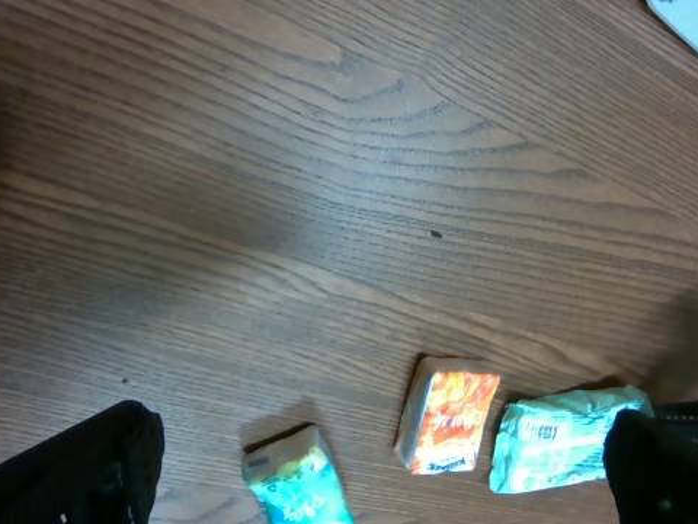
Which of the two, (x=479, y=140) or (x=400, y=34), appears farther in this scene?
(x=479, y=140)

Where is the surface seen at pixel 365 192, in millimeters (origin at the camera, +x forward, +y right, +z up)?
(283, 11, 41)

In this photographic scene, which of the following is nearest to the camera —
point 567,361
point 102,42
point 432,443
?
point 102,42

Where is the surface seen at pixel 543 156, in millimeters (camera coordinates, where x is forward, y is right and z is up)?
(304, 129, 70)

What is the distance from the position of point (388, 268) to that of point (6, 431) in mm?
233

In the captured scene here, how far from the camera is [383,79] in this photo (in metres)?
0.27

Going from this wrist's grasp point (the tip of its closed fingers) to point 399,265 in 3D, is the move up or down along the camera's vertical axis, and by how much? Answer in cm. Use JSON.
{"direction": "up", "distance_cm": 3.2}

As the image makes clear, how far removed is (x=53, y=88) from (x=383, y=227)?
0.605 feet

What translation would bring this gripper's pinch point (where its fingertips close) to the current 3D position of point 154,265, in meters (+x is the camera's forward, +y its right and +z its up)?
(0.171, -0.111, 0.032)

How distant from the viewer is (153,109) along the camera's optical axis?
248 millimetres

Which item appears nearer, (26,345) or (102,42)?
(102,42)

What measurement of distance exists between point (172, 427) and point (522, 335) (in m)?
0.24

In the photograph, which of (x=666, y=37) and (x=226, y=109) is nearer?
(x=226, y=109)

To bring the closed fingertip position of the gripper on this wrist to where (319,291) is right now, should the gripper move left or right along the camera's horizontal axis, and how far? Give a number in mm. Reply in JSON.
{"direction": "left", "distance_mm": 23}

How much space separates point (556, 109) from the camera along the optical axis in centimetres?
29.9

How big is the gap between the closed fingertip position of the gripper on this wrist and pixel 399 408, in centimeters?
24.0

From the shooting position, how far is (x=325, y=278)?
0.29 m

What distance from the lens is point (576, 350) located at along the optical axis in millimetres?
347

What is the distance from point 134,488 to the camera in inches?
3.68

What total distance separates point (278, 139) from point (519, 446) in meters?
0.27

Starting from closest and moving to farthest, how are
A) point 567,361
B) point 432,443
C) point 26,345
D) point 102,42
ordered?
point 102,42 < point 26,345 < point 432,443 < point 567,361

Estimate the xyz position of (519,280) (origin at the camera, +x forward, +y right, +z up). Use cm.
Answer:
(32.1, 11.9, -1.3)

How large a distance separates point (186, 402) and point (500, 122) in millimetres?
258

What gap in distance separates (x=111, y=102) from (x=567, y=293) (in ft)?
1.02

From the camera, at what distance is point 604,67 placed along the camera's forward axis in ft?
0.98

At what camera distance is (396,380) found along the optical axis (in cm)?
31.7

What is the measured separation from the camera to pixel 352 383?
0.31 meters
